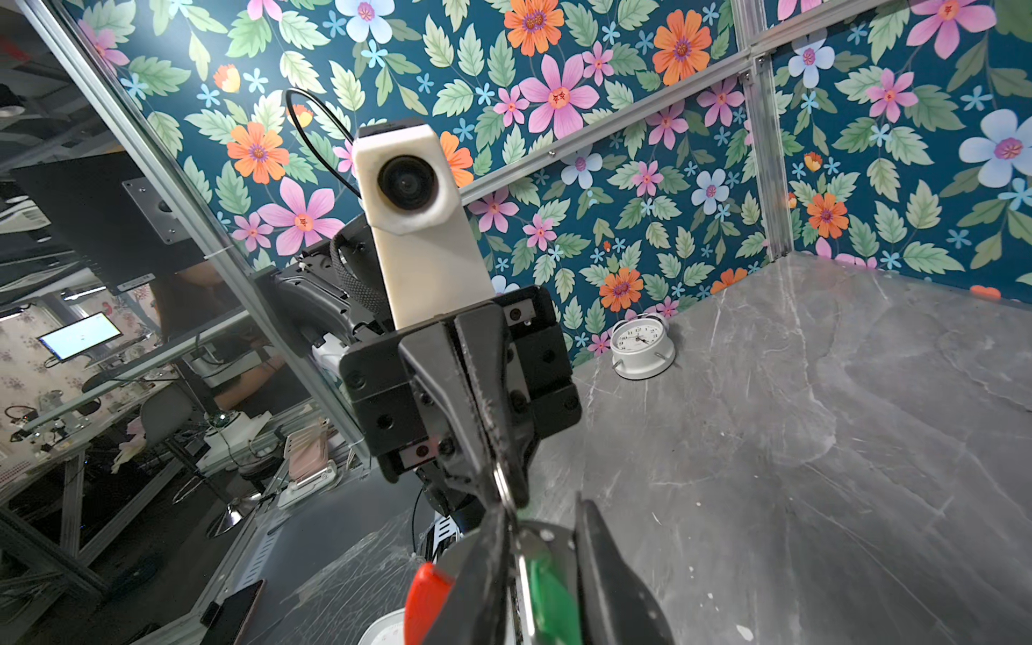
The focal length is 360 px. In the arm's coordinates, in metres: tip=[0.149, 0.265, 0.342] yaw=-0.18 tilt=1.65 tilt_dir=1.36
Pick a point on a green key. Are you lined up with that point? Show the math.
Green key: pixel (550, 597)
Going straight down, the gripper lands at: (536, 517)
Offset right in the image ~ 0.004 m
Offset up in the image ~ -0.022 m
Image right, in the arm's axes = (cos(yaw), sin(yaw)) = (cos(-0.18), sin(-0.18)) = (0.984, -0.179)
Image up, in the arm's axes = (-sin(yaw), cos(yaw)) = (0.179, 0.984)
Move = offset right * image right + offset up * image up = 0.004 * (0.984, -0.179) + (-0.022) * (0.179, 0.984) = (0.000, -0.022) m
Target = tip + move = (0.149, 0.265) + (0.000, -0.022) = (0.149, 0.243) m
Length of the move = sqrt(0.000**2 + (-0.022)**2) = 0.022 m
Lined up (within 0.02 m)? 0.022 >= 0.02, so no
